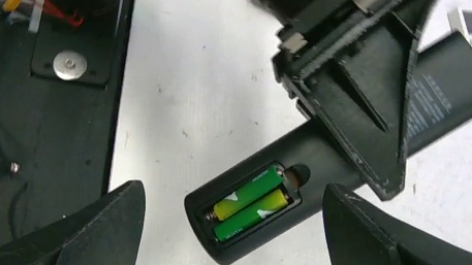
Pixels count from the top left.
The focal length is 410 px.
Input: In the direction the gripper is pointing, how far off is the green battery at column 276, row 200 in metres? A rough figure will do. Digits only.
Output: 0.04
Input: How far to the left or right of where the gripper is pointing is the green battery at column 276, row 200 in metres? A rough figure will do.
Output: 0.02 to the right
